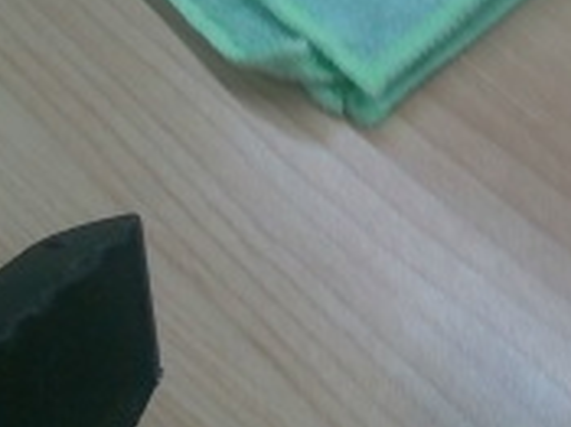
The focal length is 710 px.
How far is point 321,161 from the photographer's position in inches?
7.04

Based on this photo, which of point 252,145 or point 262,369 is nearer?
point 262,369

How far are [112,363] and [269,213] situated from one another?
0.313 ft

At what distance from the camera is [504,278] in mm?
157

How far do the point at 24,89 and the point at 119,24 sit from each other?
0.030 meters

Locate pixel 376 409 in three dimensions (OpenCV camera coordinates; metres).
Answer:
(0.019, 0.041, 0.150)

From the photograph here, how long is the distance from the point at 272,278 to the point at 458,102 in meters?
0.066

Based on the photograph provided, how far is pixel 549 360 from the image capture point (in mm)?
147

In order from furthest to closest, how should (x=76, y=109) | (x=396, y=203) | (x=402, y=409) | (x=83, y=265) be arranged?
(x=76, y=109)
(x=396, y=203)
(x=402, y=409)
(x=83, y=265)

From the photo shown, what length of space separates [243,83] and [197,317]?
0.065m

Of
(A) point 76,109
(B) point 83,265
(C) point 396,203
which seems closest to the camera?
(B) point 83,265

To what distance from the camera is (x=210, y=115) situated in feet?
0.624

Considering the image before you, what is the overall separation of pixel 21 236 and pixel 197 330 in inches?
1.97

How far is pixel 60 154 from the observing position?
0.192m

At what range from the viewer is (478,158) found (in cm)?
17.2

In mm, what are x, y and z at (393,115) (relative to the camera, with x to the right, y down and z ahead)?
(28, -25, 182)

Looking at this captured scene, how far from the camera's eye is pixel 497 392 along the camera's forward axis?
0.481 feet

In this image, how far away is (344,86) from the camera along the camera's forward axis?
181 millimetres

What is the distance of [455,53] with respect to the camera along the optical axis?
185 millimetres

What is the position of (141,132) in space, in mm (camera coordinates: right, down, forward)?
(-35, -21, 191)

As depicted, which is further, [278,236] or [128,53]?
[128,53]

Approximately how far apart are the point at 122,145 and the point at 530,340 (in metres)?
0.111

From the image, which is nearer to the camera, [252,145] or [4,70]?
[252,145]
